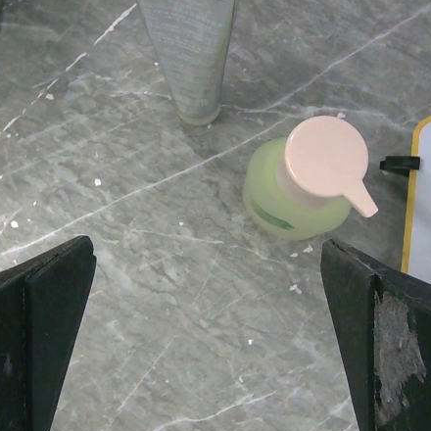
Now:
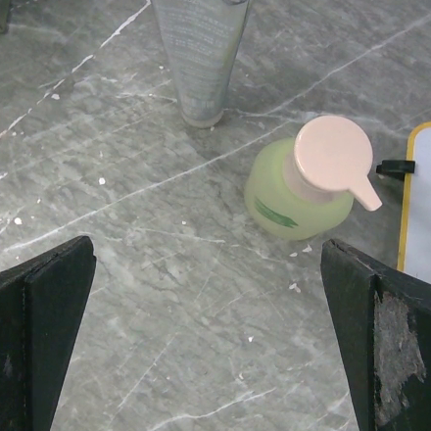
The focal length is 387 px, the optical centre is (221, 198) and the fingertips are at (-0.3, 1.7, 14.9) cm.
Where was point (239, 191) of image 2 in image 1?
[237, 190]
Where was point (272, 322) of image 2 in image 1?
[272, 324]
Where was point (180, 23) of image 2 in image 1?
[167, 20]
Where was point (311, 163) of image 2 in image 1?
[303, 168]
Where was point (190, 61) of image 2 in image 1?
[180, 59]
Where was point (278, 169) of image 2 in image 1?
[272, 172]
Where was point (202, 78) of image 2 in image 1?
[194, 76]
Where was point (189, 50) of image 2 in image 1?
[178, 48]
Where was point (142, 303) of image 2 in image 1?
[140, 305]
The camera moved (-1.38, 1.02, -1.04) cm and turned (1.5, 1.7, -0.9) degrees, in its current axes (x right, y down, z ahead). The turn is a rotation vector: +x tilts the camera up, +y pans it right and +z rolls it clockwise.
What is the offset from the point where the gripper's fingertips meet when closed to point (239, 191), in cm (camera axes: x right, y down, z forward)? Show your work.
In image 1: (237, 190)
Lens distortion: small
With the camera's turn undone = (237, 190) rotated by (-1.5, -1.7, 0.9) degrees = (226, 200)
Shift in x = 226 - 239 = -13 px
Pixels from centre = 226 - 221 = 5 px
Depth = (focal length · move right - pixels from centre · move ahead) / shift = (387 · (-1.38) - 5 · (-1.04)) / (-13) = (-534.06 - (-5.2)) / (-13) = -528.86 / (-13) = 40.7 cm
Right of the camera = (x - centre x) · depth / focal length = (239 - 221) · 40.7 / 387 = 1.9 cm
Down from the camera = (y - centre y) · depth / focal length = (191 - 198) · 40.7 / 387 = -0.7 cm
From the fingertips = (right, down, depth) - fingertips = (1.9, -0.7, 40.7) - (-0.3, 1.7, 14.9) = (2.2, -2.4, 25.8) cm
Between the fingers? no
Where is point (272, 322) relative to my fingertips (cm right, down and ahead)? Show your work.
In image 1: (272, 324)
Lens distortion: small
With the camera's turn undone = (272, 324) rotated by (-1.5, -1.7, 0.9) degrees = (259, 336)
Shift in y = 336 - 322 = 14 px
Pixels from centre = 336 - 198 = 138 px
Depth = (focal length · move down - pixels from centre · move ahead) / shift = (387 · 1.02 - 138 · (-1.04)) / 14 = (394.74 - (-143.52)) / 14 = 538.26 / 14 = 38.4 cm
Right of the camera ≈ 5.1 cm
Down from the camera ≈ 12.5 cm
From the fingertips = (right, down, depth) - fingertips = (5.1, 12.5, 38.4) - (-0.3, 1.7, 14.9) = (5.4, 10.8, 23.5) cm
Between the fingers? no
